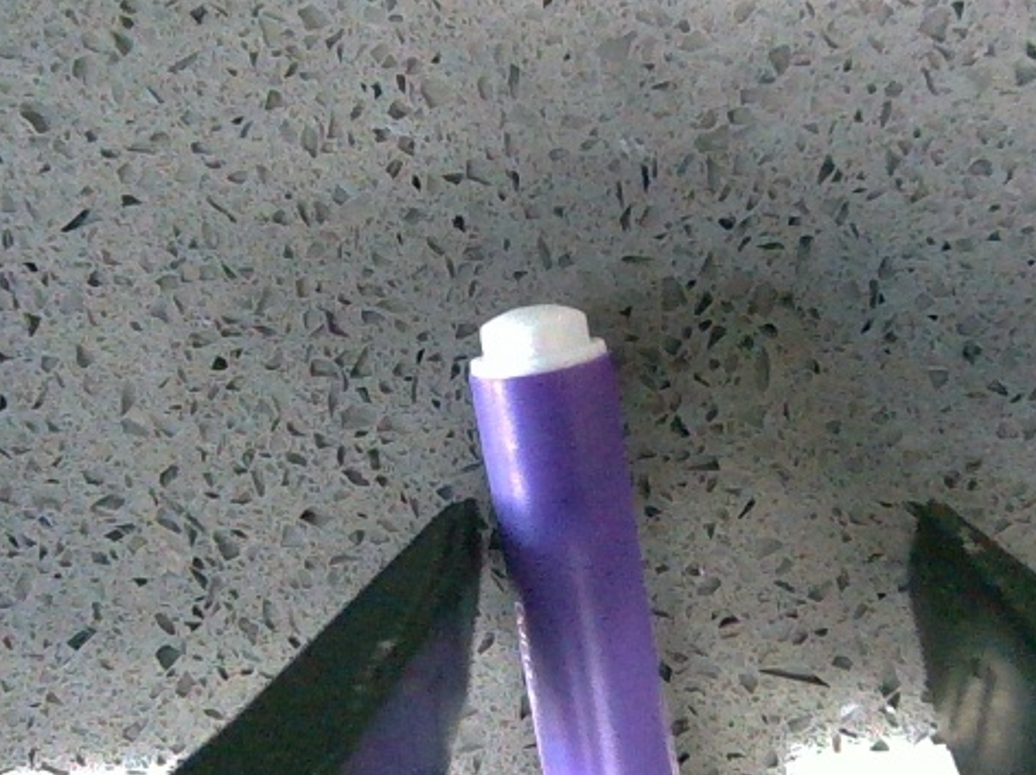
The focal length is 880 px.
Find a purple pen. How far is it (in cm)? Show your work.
Pixel: (544, 375)
Endpoints: (521, 600), (642, 580)
Size in the image = sqrt((642 - 521)^2 + (600 - 580)^2) = 123 px
Actual size ≈ 1.3 cm
Depth = focal length * actual size / size in the image = 880 * 1.3 / 123 = 9.3 cm
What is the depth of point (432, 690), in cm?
8.3
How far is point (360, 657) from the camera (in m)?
0.073
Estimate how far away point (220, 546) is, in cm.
10.4
